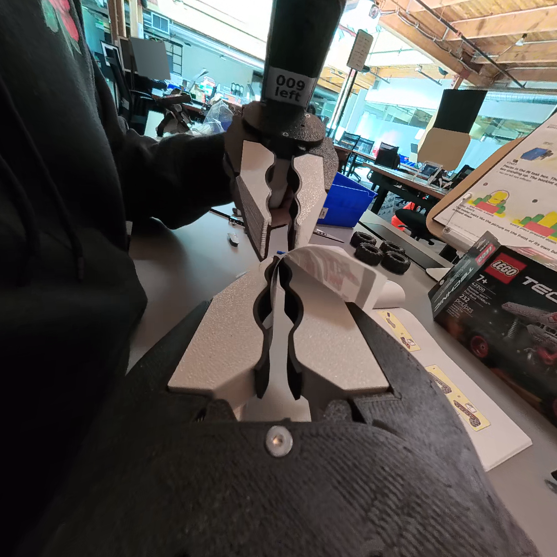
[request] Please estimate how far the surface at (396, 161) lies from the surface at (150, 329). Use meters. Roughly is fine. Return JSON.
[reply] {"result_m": 4.93}
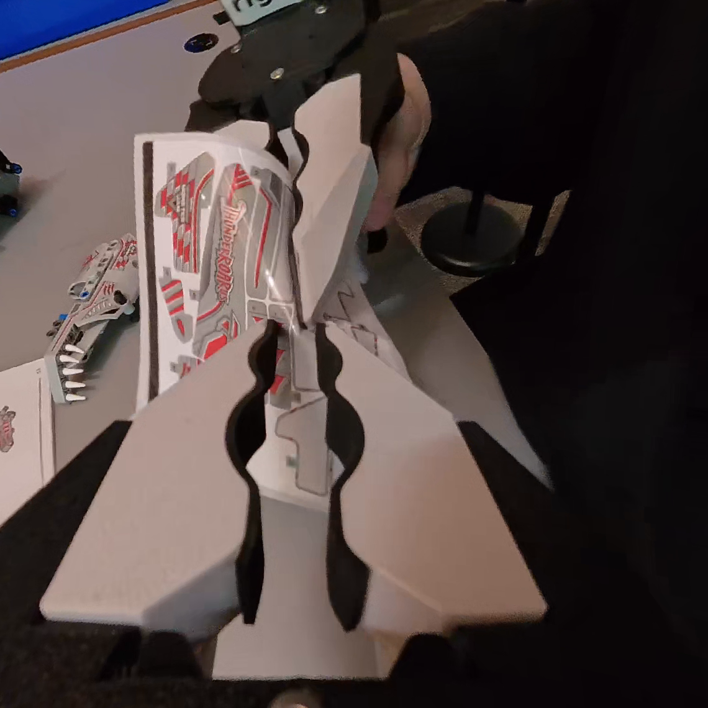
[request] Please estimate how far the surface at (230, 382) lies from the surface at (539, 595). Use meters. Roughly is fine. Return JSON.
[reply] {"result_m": 0.07}
